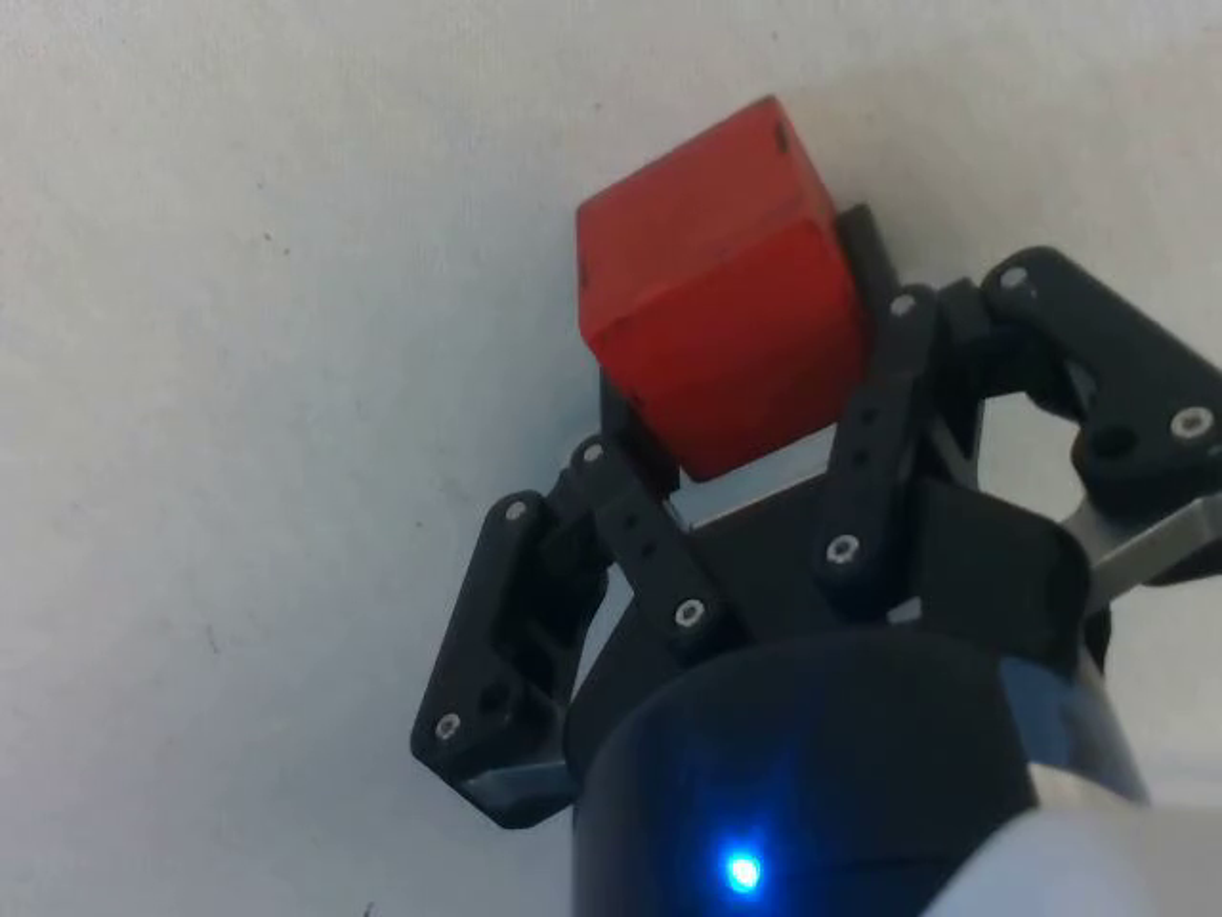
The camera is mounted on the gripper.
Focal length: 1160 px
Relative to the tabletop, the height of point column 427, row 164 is 0.000 m.
